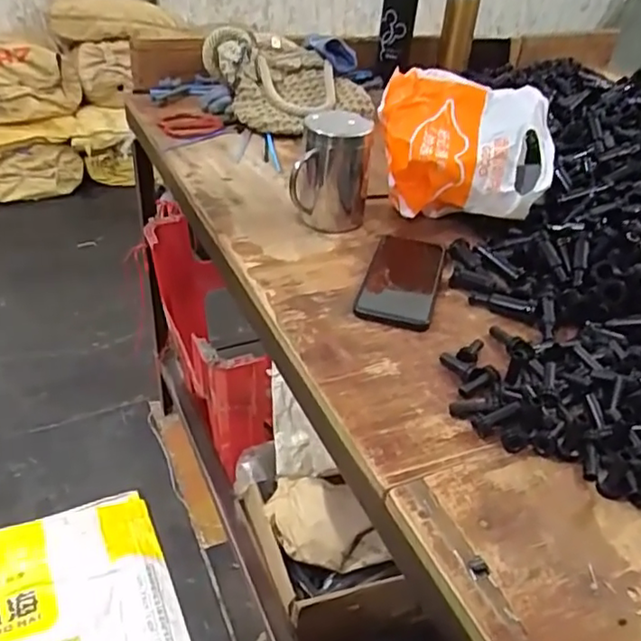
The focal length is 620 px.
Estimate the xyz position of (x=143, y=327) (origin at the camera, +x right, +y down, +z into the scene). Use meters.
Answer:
(-0.440, 0.017, 1.538)

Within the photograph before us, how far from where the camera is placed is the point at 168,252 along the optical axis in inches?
46.07

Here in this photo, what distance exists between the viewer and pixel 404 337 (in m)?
0.574

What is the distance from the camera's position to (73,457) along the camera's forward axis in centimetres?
132.4

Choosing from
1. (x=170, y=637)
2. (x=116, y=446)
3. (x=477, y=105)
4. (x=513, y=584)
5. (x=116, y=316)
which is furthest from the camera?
(x=116, y=316)

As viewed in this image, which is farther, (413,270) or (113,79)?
(113,79)

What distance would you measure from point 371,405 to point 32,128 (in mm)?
1913

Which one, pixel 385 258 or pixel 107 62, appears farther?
pixel 107 62

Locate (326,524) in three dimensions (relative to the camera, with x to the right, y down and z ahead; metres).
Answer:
(0.009, 0.311, 0.937)

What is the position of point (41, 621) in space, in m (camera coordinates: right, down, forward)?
(-0.468, 0.506, 1.036)

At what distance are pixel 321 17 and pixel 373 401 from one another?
96.76 inches

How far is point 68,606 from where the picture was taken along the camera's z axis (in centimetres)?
106.4

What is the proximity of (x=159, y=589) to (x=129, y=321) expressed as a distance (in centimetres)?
71.2

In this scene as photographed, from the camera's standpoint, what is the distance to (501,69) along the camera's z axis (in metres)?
1.139

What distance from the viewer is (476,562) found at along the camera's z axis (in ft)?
1.283

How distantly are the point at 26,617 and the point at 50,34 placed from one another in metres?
1.900

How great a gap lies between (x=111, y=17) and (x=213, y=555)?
5.491 feet

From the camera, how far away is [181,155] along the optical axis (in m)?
0.859

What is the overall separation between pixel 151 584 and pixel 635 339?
36.12 inches

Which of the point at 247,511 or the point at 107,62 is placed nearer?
the point at 247,511

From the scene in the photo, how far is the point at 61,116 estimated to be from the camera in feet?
6.622

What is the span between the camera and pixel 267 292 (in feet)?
2.003

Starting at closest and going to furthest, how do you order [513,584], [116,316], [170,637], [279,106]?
[513,584] → [279,106] → [170,637] → [116,316]
